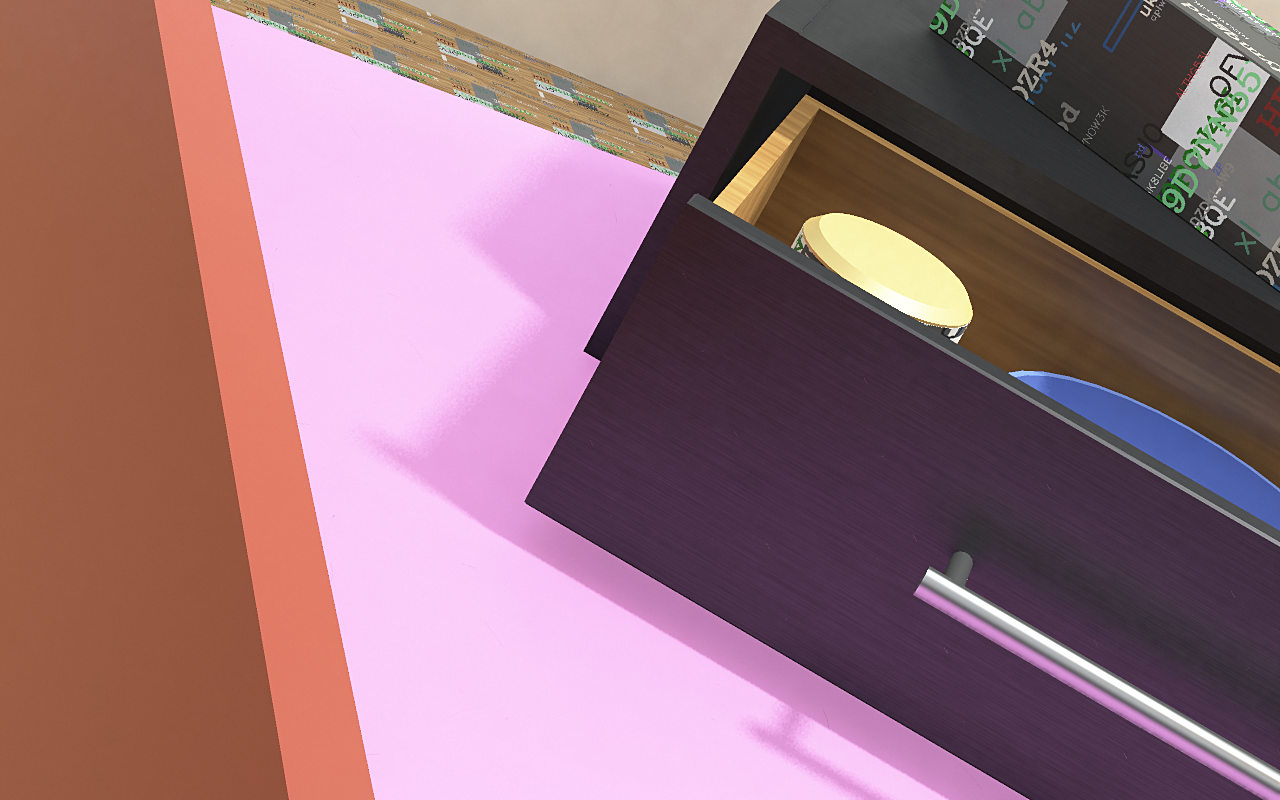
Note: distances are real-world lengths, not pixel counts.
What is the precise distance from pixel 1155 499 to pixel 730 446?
14.1 centimetres

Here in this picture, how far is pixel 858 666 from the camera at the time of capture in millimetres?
1032

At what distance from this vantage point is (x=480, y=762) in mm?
920

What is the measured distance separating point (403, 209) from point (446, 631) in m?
0.318

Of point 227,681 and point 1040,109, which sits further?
point 1040,109

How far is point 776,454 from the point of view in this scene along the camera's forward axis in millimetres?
1015

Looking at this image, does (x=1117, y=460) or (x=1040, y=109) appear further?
(x=1040, y=109)

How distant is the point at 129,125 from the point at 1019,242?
1.445 feet

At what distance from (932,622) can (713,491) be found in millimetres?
86

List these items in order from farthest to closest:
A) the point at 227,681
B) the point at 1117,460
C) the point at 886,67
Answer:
1. the point at 886,67
2. the point at 1117,460
3. the point at 227,681

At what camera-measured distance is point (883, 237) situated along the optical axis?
1.058 metres

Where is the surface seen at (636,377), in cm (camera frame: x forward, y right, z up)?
(101.9, -0.1, 0.8)

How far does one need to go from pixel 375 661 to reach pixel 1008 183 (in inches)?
13.72

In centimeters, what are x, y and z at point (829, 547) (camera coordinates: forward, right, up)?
(102.1, 6.4, -4.9)

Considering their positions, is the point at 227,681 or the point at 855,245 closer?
the point at 227,681

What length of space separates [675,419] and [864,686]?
0.112 metres

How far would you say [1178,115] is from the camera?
3.892ft

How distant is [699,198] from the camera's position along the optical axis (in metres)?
1.001

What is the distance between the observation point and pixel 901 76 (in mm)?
1174

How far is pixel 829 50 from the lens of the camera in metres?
1.157

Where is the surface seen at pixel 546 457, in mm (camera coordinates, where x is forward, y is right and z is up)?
(1120, -34, -21)

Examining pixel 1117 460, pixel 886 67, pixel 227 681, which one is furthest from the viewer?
pixel 886 67

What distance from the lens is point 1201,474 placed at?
4.003 ft
